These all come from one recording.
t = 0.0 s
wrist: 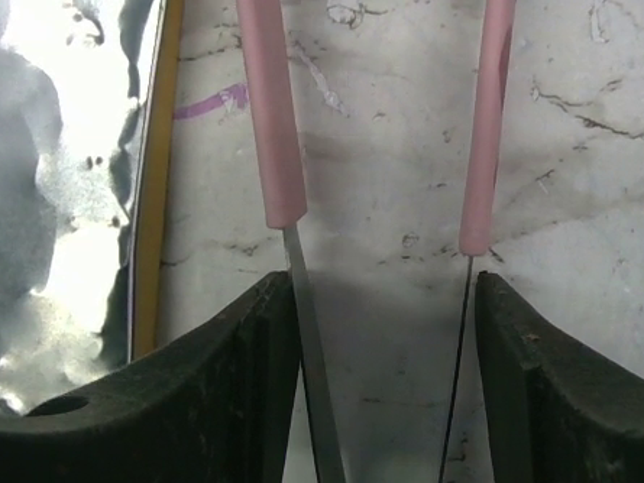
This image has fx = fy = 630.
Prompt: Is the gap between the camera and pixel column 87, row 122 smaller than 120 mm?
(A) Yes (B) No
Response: B

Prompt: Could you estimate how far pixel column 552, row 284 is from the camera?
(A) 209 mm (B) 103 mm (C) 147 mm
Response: C

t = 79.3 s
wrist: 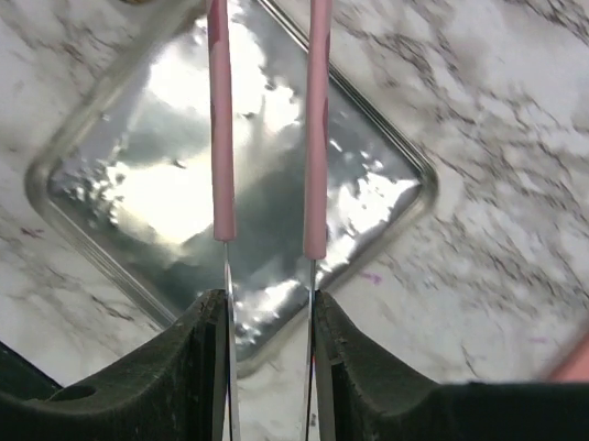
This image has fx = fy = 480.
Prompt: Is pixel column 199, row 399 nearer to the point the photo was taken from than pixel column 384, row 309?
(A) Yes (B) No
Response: A

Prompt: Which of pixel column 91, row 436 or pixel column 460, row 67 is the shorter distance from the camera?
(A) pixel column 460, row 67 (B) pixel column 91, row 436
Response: B

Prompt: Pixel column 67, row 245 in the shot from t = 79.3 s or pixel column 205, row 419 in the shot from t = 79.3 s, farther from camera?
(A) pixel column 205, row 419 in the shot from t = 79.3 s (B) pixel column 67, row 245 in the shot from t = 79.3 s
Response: B

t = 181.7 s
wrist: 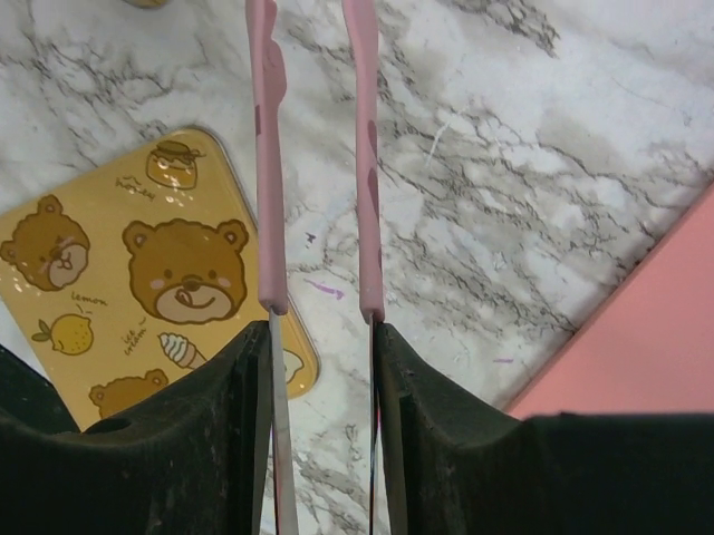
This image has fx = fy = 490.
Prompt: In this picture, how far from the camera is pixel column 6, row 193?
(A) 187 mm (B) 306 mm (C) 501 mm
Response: B

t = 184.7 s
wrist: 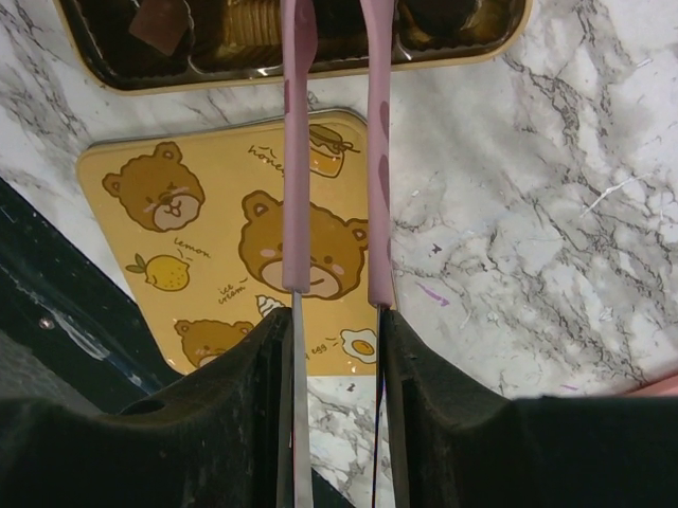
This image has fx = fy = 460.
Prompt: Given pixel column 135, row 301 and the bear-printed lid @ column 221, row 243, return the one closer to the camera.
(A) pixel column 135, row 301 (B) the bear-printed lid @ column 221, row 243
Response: B

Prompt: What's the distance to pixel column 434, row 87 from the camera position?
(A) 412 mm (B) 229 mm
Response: B

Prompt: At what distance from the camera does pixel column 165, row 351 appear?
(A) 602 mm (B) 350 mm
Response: B

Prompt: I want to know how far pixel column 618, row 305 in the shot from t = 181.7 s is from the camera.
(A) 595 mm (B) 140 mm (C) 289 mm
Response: C

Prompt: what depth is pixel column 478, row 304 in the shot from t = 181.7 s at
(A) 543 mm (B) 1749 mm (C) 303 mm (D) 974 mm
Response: C

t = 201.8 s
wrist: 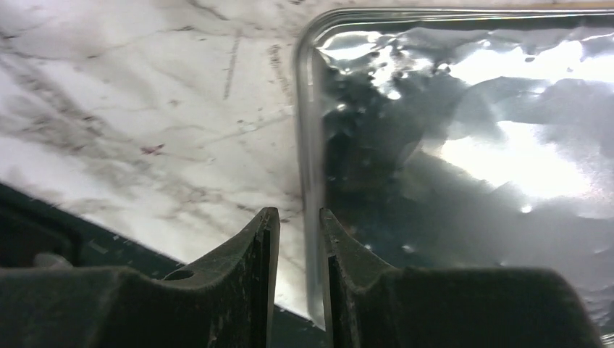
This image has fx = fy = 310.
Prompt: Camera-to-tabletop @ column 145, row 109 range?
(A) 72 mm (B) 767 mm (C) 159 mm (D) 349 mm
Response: C

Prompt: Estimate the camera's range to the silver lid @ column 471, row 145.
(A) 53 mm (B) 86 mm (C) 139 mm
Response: C

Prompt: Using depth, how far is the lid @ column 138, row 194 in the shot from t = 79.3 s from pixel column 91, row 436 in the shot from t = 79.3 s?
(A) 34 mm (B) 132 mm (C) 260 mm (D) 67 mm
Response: C

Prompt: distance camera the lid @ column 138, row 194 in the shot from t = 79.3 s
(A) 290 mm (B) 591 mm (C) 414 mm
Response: A

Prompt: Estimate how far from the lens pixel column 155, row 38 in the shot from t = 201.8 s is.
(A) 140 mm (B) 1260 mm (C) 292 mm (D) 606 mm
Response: A

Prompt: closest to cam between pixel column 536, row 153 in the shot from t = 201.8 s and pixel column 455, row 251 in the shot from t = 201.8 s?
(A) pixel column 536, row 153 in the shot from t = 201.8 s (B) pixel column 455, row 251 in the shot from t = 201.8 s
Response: A

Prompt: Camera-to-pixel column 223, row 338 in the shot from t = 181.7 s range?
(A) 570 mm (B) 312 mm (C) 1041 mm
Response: B

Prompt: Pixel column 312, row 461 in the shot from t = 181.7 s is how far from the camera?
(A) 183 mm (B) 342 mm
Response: B

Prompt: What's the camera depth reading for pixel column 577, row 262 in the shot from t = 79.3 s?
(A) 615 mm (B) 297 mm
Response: B

